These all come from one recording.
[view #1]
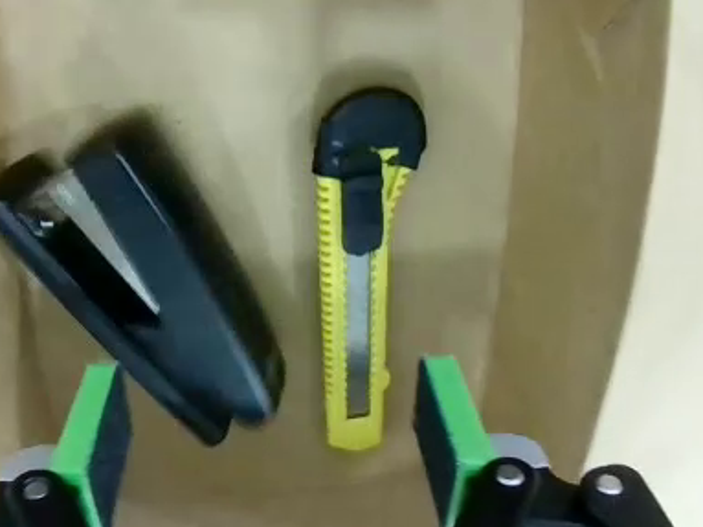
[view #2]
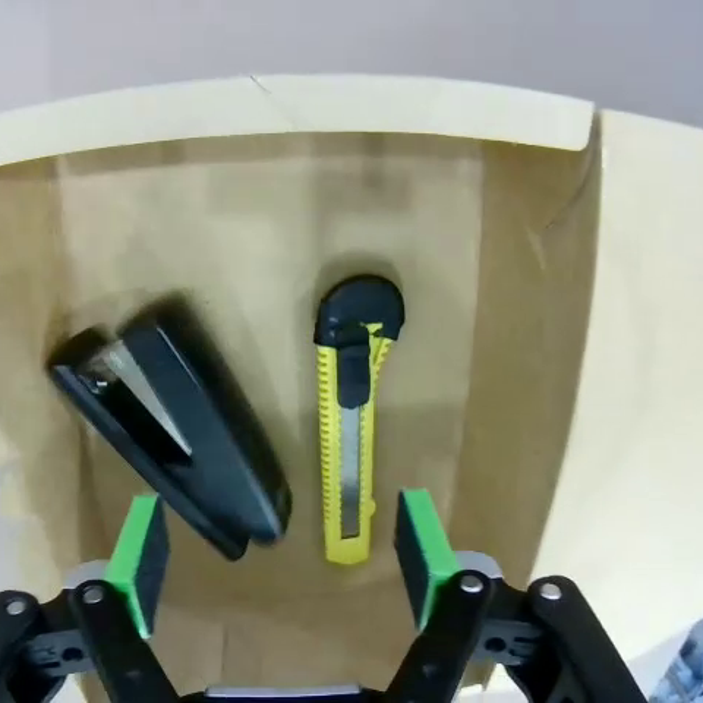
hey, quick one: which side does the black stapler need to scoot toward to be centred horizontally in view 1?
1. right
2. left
1
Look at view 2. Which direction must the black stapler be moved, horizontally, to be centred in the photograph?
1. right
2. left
1
